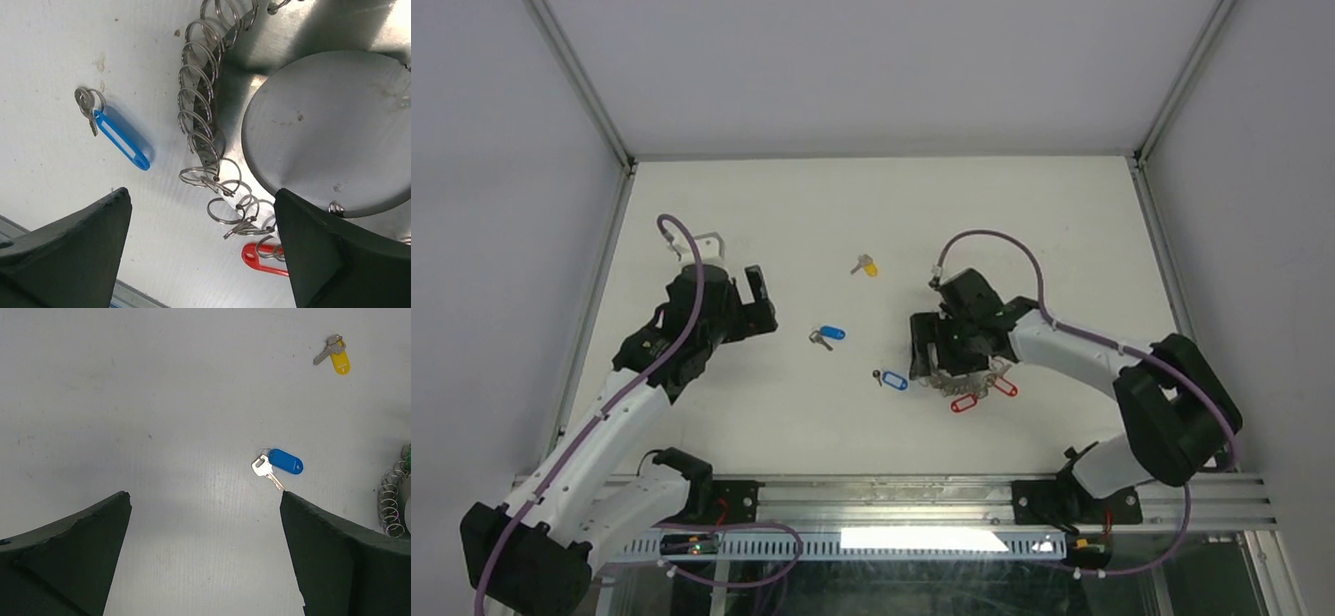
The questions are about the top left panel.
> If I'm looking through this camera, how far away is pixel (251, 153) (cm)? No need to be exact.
Pixel (251, 153) sits about 15 cm away.
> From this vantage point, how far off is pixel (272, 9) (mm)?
Its depth is about 117 mm.
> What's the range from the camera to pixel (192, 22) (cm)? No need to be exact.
The depth is 13 cm.
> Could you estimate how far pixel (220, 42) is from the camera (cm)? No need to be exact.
That's 13 cm.
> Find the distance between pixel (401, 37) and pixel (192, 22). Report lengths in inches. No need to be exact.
It's about 3 in.
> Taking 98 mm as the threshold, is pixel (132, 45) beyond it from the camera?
Yes.
